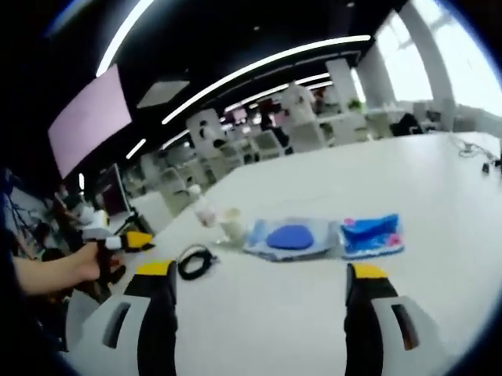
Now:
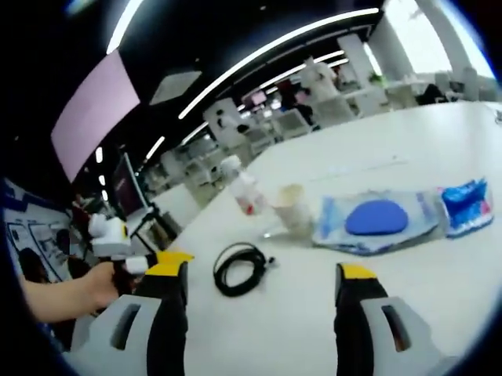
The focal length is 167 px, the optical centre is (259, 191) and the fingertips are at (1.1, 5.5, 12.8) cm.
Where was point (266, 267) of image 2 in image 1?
[211, 262]
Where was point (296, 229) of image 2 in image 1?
[235, 239]
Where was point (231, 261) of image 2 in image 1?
[190, 257]
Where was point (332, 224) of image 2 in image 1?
[259, 238]
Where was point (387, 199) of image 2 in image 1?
[303, 225]
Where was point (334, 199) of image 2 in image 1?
[265, 221]
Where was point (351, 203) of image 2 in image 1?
[276, 225]
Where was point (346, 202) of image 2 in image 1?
[273, 224]
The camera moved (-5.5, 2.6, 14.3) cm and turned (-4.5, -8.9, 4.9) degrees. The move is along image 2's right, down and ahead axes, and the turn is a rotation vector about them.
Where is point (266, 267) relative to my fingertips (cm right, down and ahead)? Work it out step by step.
Same point in image 1: (211, 262)
Lens distortion: too large to triangulate
Estimated depth ≈ 25.8 cm
Right of the camera ≈ 1.2 cm
Down from the camera ≈ 12.7 cm
From the fingertips = (right, down, depth) − fingertips = (1.2, 12.7, 25.8) − (1.1, 5.5, 12.8) = (0.1, 7.2, 13.0) cm
Would closing now pinch that exact spot? no
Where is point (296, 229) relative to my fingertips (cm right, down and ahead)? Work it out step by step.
Same point in image 1: (235, 239)
Lens distortion: too large to triangulate
Estimated depth ≈ 28.1 cm
Right of the camera ≈ 6.6 cm
Down from the camera ≈ 6.6 cm
From the fingertips = (right, down, depth) − fingertips = (6.6, 6.6, 28.1) − (1.1, 5.5, 12.8) = (5.5, 1.1, 15.3) cm
Would closing now pinch that exact spot? no
